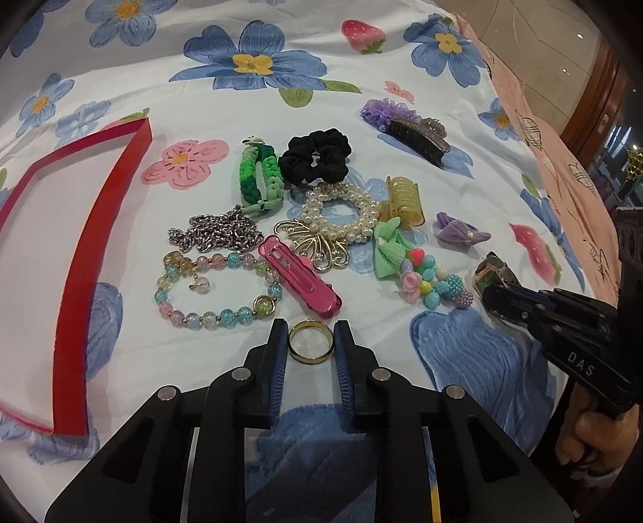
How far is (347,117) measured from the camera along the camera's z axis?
11.22 inches

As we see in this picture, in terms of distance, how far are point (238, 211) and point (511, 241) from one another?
0.27m

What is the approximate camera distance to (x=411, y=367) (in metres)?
0.10

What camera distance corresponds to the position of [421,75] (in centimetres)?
42.4

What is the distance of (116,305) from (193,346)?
58 mm

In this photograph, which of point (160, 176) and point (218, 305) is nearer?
point (218, 305)

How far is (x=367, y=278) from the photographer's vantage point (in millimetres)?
152

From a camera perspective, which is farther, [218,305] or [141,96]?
[141,96]

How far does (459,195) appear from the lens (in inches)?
9.27

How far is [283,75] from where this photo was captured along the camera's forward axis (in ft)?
1.08

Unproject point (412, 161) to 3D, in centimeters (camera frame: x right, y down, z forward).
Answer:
(11.4, -11.4, 24.2)

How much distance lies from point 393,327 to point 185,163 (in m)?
0.21

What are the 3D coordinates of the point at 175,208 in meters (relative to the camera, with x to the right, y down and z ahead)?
(-0.099, -0.041, 0.160)

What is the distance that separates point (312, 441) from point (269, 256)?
0.333 feet

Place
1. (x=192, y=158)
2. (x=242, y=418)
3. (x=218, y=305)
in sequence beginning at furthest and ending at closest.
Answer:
1. (x=192, y=158)
2. (x=218, y=305)
3. (x=242, y=418)

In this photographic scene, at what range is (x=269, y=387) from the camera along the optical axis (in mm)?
75

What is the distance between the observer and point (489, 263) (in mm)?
158
